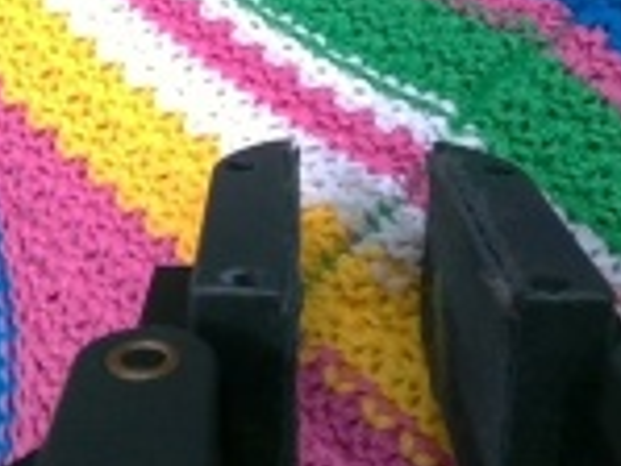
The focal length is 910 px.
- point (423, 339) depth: 0.090 meters
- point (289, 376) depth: 0.072 meters
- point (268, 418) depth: 0.072 meters
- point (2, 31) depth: 0.130 meters
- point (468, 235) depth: 0.078 meters
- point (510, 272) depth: 0.072 meters
